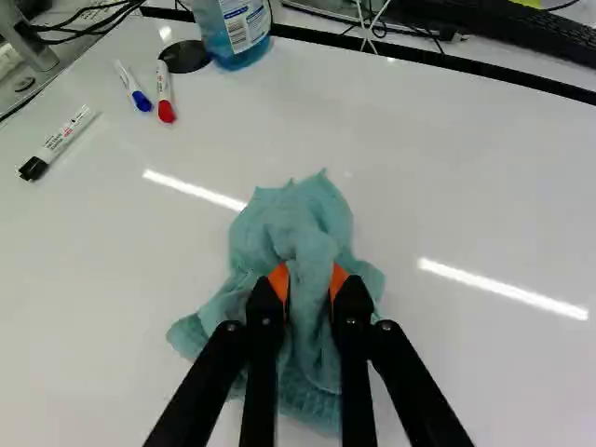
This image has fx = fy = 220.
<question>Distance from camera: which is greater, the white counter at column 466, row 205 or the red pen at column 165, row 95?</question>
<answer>The red pen.</answer>
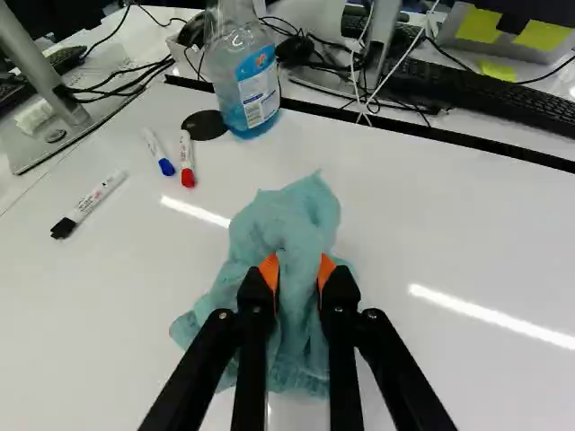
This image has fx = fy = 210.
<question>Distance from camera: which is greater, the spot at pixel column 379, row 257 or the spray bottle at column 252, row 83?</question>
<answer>The spray bottle at column 252, row 83.</answer>
